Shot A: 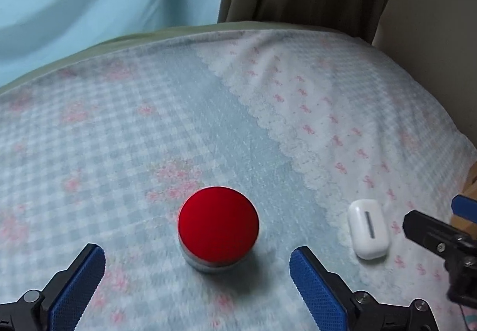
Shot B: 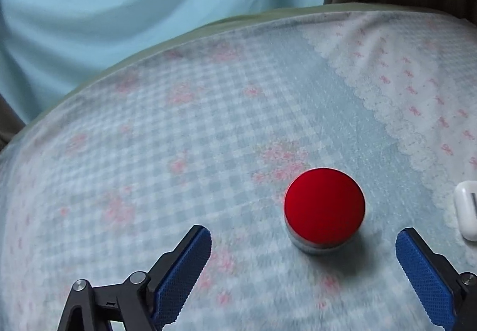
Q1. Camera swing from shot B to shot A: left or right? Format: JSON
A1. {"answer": "right"}

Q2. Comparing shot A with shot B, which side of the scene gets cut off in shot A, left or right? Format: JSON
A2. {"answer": "left"}

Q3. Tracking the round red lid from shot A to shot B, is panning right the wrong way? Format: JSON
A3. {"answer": "no"}

